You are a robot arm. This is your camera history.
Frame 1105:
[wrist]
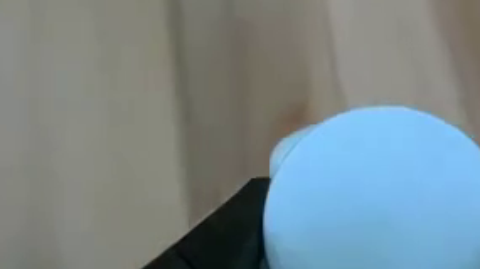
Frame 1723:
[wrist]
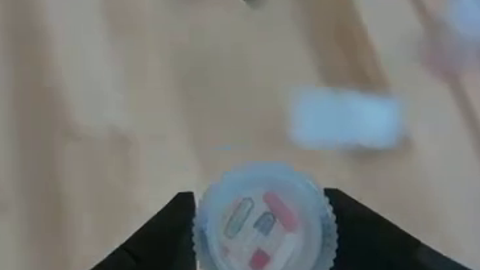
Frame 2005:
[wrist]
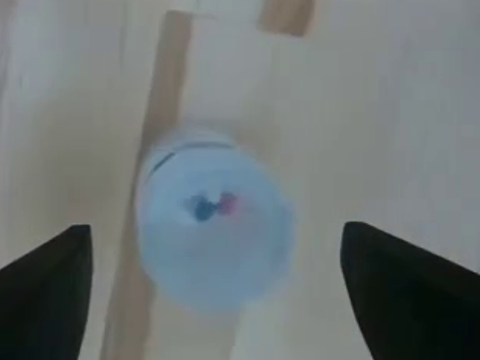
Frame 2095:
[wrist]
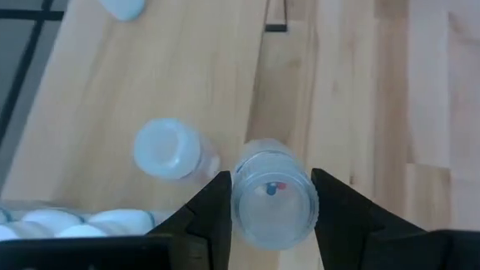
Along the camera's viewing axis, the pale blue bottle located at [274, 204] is 0.093 meters out.
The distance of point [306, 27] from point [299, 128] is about 0.145 meters.
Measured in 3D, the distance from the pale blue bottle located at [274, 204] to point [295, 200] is 0.008 meters.
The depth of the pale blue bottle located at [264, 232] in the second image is 0.089 meters.
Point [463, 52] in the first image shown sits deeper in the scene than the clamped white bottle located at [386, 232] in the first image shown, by 0.254 meters.
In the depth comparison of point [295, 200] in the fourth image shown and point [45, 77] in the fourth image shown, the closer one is point [295, 200] in the fourth image shown.
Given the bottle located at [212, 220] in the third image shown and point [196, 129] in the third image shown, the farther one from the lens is point [196, 129] in the third image shown.
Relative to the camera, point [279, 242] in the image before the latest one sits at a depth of 0.103 meters.
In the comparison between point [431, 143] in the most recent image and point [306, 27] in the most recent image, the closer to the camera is point [431, 143] in the most recent image.
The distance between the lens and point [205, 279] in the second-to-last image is 0.102 meters.
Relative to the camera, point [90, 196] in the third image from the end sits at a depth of 0.277 meters.
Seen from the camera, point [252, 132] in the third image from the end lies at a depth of 0.281 meters.
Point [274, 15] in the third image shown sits 0.153 meters from the camera.
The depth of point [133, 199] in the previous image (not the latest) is 0.158 meters.
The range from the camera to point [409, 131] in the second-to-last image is 0.168 meters.
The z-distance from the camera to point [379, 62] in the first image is 0.358 meters.
